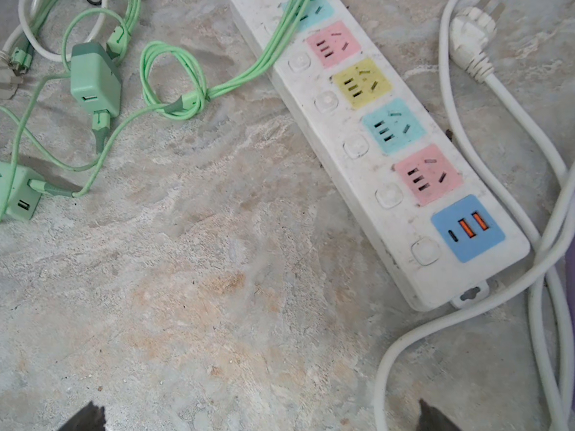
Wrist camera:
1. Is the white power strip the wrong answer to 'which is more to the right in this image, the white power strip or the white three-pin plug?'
yes
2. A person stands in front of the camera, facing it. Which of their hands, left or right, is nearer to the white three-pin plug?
left
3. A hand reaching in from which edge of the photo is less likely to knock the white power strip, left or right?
left
